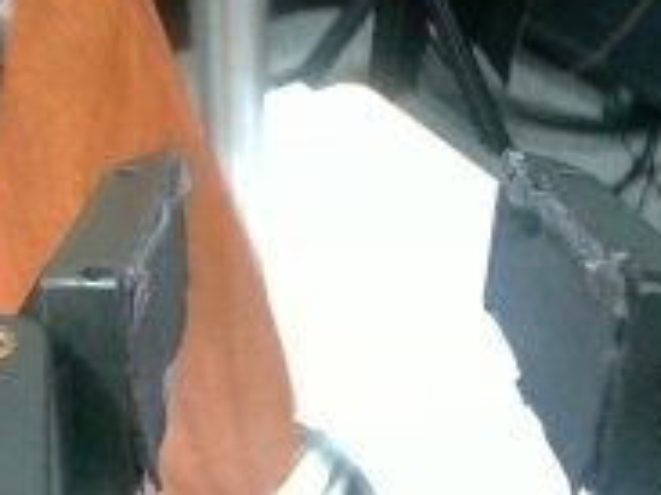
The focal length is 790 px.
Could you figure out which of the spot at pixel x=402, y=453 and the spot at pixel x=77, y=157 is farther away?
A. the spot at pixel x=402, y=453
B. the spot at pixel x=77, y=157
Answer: A. the spot at pixel x=402, y=453
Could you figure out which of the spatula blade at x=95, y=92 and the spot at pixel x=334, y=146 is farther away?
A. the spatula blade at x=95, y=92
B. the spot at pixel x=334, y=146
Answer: B. the spot at pixel x=334, y=146
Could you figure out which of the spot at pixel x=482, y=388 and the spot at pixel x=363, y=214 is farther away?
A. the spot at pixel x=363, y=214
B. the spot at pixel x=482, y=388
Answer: A. the spot at pixel x=363, y=214
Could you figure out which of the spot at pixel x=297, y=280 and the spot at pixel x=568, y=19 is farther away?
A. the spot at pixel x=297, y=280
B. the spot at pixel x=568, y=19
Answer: B. the spot at pixel x=568, y=19
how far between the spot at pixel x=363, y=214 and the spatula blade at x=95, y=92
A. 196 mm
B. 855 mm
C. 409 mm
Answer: C. 409 mm
